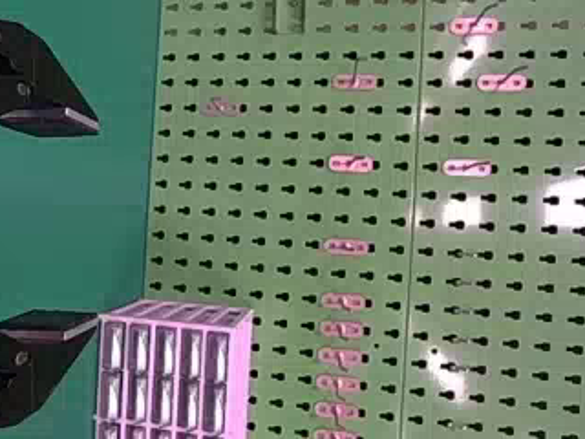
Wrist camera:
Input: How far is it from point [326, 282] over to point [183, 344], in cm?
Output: Around 27.3 cm
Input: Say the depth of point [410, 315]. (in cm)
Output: Around 70.9 cm
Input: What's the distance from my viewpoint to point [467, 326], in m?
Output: Around 0.702 m
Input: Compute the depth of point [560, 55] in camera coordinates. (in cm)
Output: Around 72.3 cm
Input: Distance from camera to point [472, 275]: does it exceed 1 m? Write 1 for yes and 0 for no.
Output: 0
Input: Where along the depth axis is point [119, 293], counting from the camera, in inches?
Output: Around 25.9 in
